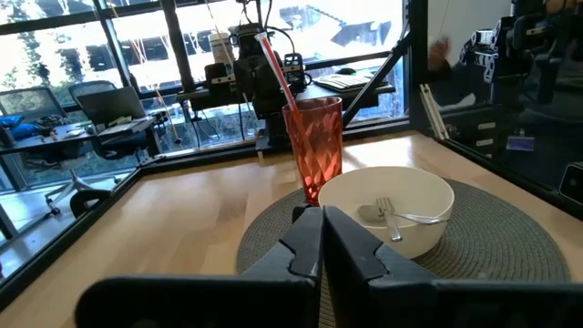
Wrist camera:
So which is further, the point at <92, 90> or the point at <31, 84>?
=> The point at <31, 84>.
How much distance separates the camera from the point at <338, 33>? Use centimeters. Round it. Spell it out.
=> Two hundred eighty-seven centimetres.
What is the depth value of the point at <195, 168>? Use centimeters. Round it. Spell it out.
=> Seventy-seven centimetres.
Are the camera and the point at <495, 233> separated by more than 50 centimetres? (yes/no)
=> No.
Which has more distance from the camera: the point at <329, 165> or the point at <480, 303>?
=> The point at <329, 165>.
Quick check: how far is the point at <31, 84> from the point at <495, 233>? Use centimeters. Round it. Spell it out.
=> Four hundred six centimetres.
